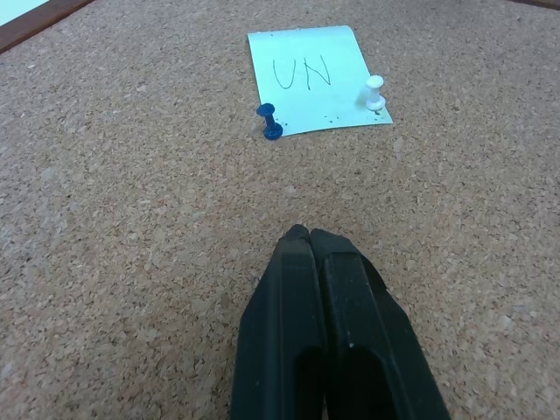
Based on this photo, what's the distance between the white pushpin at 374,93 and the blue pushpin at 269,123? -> Estimated: 4.4 centimeters.
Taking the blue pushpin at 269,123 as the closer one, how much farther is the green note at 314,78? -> Estimated 2.5 centimeters.
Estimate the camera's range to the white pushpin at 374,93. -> It's roughly 13.6 centimeters from the lens.
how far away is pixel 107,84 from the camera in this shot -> About 15.2 centimeters from the camera.
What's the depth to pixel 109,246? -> The camera is 10.7 centimeters from pixel 109,246.
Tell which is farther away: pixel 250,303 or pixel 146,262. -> Pixel 146,262, I'd say.
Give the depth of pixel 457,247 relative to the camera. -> 10.7 centimeters.
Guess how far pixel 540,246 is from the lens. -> Somewhere near 10.7 centimeters.
